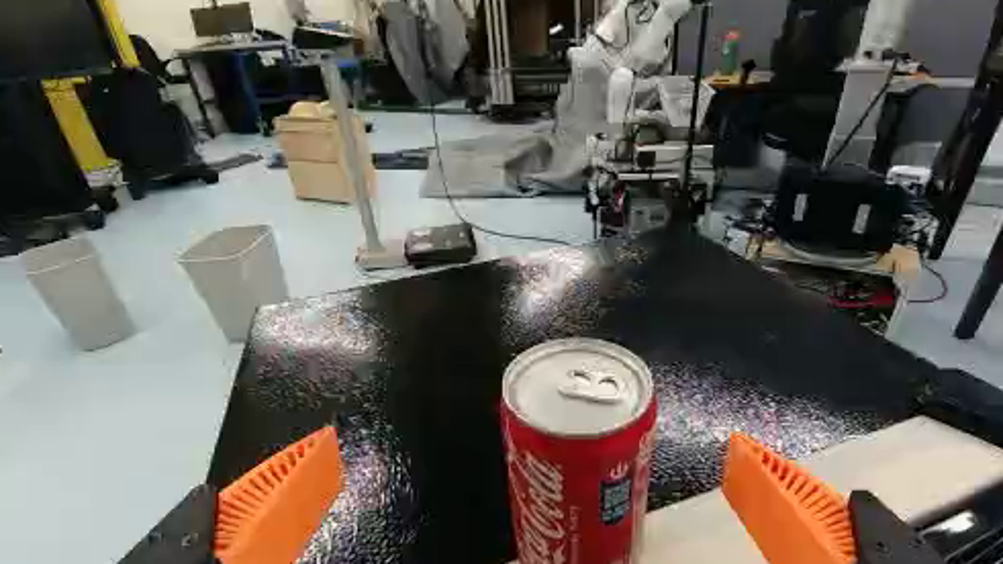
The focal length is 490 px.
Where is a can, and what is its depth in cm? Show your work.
Position in the image: (579, 409)
Edge pixels: (507, 471), (648, 471)
Size in the image = 648 - 507 = 141 px
True size ≈ 5.1 cm
Depth = focal length · true size / size in the image = 490 · 5.1 / 141 = 17.7 cm
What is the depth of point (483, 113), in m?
6.123
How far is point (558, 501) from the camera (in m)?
0.174
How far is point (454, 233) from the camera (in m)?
2.622
